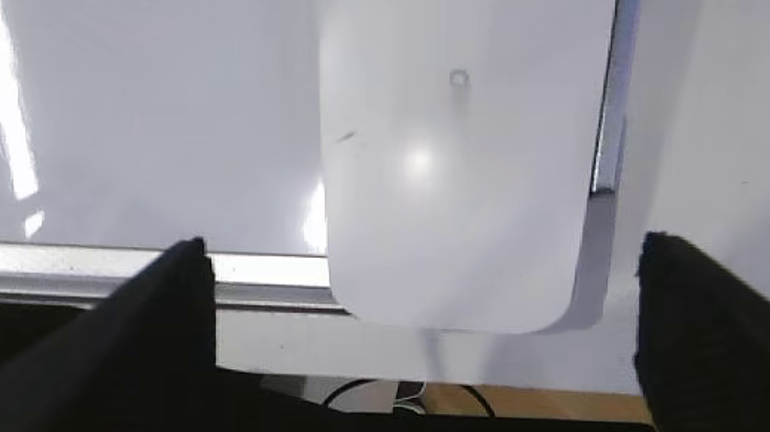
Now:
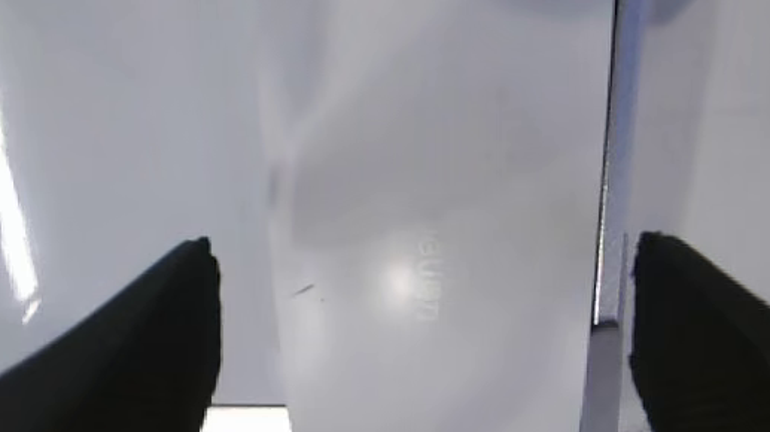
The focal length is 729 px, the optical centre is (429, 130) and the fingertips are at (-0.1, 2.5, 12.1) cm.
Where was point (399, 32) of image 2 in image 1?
out of view
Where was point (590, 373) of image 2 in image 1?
[586, 232]
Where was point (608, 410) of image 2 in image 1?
[599, 268]
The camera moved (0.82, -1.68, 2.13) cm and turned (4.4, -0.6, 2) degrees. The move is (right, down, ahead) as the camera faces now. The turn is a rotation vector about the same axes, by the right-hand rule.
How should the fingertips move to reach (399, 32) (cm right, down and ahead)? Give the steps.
In image 1: out of view, so can't triangulate
Depth ≈ 13.1 cm
Right of the camera = (x − centre x) × depth ÷ focal length = (399 − 429) × 13.1 ÷ 729 = -0.5 cm
Down from the camera = (y − centre y) × depth ÷ focal length = (32 − 130) × 13.1 ÷ 729 = -1.8 cm
Offset = (right, down, depth) − fingertips = (-0.5, -1.8, 13.1) − (-0.1, 2.5, 12.1) = (-0.4, -4.3, 1.0) cm
Between the fingers? no
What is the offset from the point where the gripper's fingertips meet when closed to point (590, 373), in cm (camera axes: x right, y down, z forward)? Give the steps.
In image 1: (586, 232)
Lens distortion: small
Without the rotation = (586, 232) rotated by (-4.4, 0.6, -2) degrees = (601, 284)
Disparity in y = 284 − 373 = -89 px
Pixels from centre = 284 − 130 = 154 px
Depth = (focal length × move down − pixels from centre × move ahead) ÷ disparity = (729 × (-1.68) − 154 × 2.13) ÷ (-89) = (-1224.72 − 328.02) ÷ (-89) = -1552.74 ÷ (-89) = 17.4 cm
Right of the camera = (x − centre x) × depth ÷ focal length = (590 − 429) × 17.4 ÷ 729 = 3.8 cm
Down from the camera = (y − centre y) × depth ÷ focal length = (373 − 130) × 17.4 ÷ 729 = 5.8 cm
Offset = (right, down, depth) − fingertips = (3.8, 5.8, 17.4) − (-0.1, 2.5, 12.1) = (3.9, 3.3, 5.3) cm
Between the fingers? no
